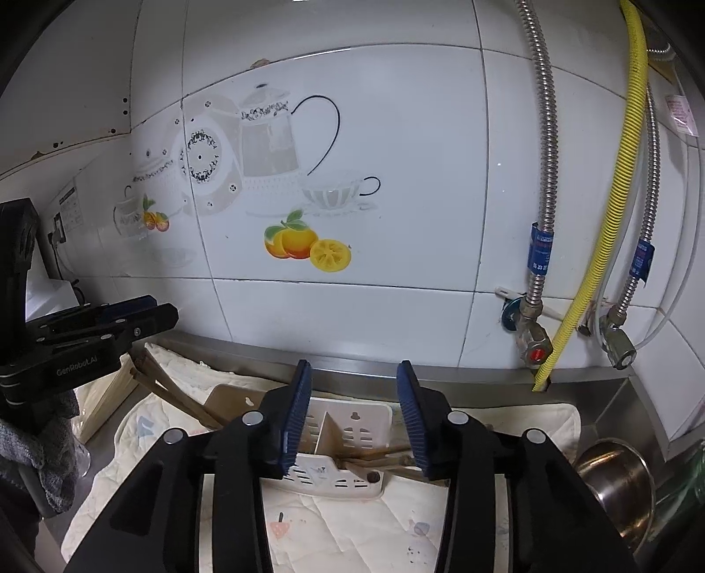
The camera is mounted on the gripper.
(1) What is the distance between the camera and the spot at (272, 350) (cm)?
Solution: The spot at (272, 350) sits about 37.5 cm away.
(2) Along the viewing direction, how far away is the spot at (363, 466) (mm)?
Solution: Close to 223 mm.
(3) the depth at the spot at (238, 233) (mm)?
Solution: Looks like 294 mm.
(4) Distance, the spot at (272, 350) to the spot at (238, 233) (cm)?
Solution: Best guess: 17.2 cm.
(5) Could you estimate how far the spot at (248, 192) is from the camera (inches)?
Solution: Around 10.4 in.
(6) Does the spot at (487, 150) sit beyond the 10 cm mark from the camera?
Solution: yes
